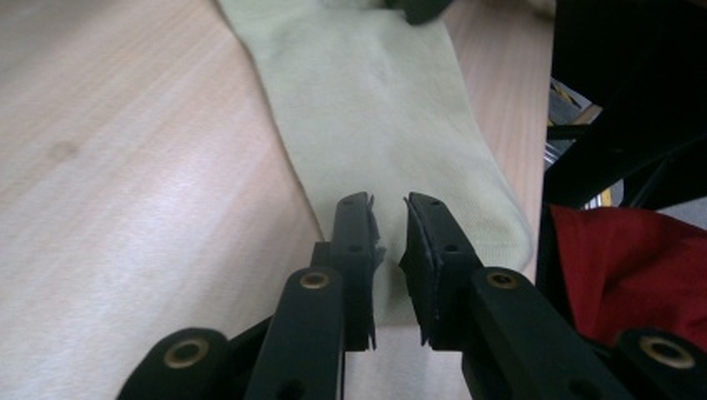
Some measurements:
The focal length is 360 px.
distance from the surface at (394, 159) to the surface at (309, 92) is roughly 4.1 centimetres
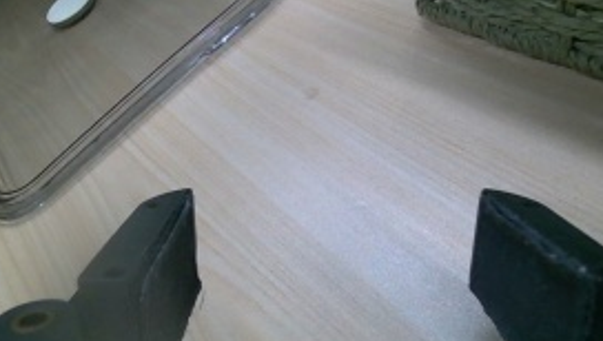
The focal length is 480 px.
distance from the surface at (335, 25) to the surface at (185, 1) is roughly 10.7 centimetres
